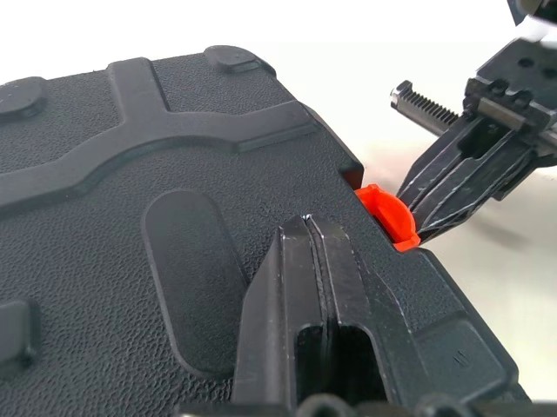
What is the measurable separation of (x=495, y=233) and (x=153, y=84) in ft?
0.60

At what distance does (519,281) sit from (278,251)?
145mm

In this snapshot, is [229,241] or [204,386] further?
[229,241]

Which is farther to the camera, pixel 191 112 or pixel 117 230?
pixel 191 112

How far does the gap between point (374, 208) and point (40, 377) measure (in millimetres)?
110

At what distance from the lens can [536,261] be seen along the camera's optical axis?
0.17 m

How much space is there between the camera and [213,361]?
82 mm

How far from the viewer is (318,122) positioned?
140 mm

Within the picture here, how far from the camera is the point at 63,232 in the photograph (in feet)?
0.34

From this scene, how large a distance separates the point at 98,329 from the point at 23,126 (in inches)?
3.80

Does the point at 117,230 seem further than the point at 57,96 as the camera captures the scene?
No

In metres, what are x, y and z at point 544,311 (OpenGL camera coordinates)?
(0.119, -0.045, -0.151)

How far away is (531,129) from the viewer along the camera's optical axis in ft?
0.43

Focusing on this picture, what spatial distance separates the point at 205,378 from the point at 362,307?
0.142 feet

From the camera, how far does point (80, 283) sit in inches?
3.70

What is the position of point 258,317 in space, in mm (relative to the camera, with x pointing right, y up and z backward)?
(-3, -19, -61)

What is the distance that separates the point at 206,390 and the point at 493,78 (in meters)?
0.15

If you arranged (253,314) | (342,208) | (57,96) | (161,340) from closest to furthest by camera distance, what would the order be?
(253,314), (161,340), (342,208), (57,96)

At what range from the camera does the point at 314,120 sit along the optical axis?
140mm

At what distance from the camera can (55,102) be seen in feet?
0.47

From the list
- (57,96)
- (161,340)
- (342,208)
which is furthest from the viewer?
(57,96)

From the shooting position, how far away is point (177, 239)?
10.3cm

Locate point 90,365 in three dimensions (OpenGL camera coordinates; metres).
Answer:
(-0.045, -0.038, -0.082)
